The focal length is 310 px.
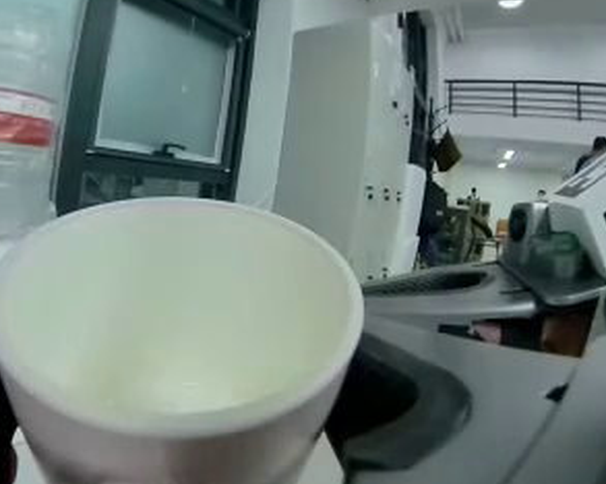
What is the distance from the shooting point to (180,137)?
134.6cm

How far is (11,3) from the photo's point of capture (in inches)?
20.10

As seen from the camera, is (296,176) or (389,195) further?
(389,195)

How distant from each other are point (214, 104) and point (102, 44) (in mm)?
721

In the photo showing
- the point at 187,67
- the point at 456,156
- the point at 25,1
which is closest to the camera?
the point at 25,1

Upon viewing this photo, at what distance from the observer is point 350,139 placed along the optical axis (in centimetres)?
135.5

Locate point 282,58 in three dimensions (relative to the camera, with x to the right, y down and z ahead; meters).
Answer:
(-0.048, -0.906, 1.439)

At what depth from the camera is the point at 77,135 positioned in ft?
2.744

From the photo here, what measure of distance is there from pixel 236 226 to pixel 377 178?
4.904ft

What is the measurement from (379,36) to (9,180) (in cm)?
153.6

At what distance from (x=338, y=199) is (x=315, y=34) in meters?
0.793

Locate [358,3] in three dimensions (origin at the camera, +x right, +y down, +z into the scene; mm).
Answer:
(579, -1765, 2112)

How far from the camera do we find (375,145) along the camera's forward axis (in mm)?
1426

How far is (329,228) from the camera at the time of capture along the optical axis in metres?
1.441

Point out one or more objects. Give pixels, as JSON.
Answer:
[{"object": "mug", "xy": [178, 367]}]

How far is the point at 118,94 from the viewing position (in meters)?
0.995

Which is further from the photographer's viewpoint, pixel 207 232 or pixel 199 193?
pixel 199 193

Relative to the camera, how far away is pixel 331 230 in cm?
143.7
